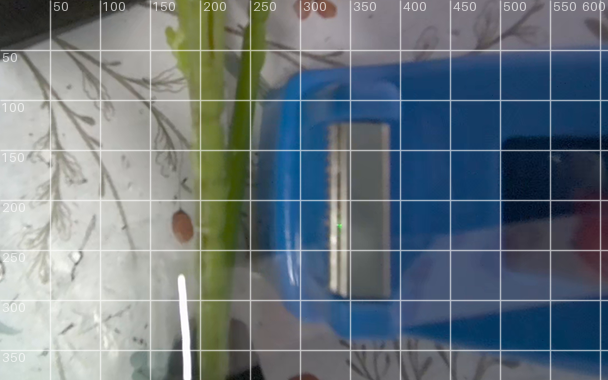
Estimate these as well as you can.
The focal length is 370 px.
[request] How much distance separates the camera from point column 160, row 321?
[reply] Looks like 99mm.
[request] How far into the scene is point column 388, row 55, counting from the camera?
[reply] 106mm.
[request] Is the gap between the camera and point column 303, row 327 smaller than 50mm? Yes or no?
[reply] no
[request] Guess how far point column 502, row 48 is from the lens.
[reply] Its depth is about 113mm.
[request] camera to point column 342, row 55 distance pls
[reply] Approximately 104mm.
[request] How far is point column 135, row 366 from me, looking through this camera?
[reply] I'd say 99mm.
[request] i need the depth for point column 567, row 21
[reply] 116mm from the camera.
